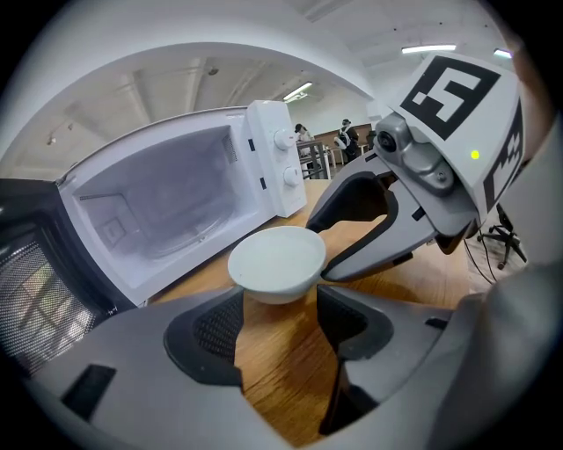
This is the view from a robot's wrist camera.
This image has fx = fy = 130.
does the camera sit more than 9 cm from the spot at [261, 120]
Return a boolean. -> true
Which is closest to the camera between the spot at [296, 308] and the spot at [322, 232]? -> the spot at [296, 308]
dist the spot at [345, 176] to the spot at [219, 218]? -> 27.6 cm
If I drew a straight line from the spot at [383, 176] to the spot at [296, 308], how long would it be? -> 15.8 cm
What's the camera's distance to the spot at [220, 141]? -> 24.4 cm
